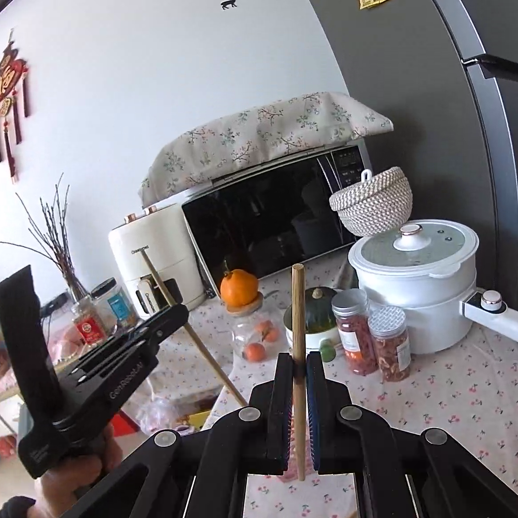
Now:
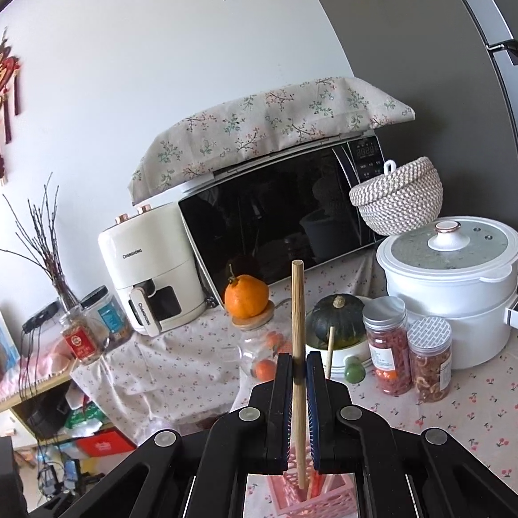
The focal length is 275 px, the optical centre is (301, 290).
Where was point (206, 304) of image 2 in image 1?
[205, 295]
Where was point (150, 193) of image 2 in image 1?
[157, 198]
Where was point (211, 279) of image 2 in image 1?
[210, 273]
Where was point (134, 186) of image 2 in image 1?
[143, 192]
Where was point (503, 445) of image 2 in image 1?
[455, 422]
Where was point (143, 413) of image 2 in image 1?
[145, 394]
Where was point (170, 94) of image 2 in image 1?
[173, 102]
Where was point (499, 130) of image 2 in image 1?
[471, 140]
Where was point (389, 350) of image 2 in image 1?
[353, 333]
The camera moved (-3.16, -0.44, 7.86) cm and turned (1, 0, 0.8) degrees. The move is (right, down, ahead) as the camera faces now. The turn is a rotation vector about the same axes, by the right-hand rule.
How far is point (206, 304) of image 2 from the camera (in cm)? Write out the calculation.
In image 1: (205, 295)
Lens distortion: small
With the camera's turn undone = (205, 295) rotated by (-1, 0, -0.8) degrees = (205, 301)
Disparity in y = 301 − 304 = -3 px, too small to triangulate
Estimated depth ≈ 66.0 cm
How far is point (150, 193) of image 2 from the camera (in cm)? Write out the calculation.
In image 1: (157, 198)
Lens distortion: too large to triangulate
Estimated depth ≈ 40.3 cm
